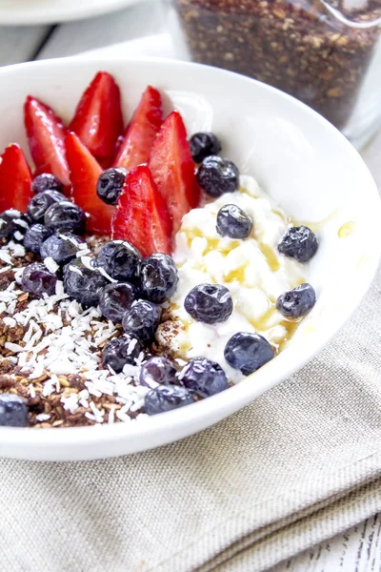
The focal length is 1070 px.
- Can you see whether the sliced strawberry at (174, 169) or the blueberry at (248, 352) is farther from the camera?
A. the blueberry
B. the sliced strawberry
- B
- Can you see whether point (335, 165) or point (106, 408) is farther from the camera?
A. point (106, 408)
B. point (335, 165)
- B
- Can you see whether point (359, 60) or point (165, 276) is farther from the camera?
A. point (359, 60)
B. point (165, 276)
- A
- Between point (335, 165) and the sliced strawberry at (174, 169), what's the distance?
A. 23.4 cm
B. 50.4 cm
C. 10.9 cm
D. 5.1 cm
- D
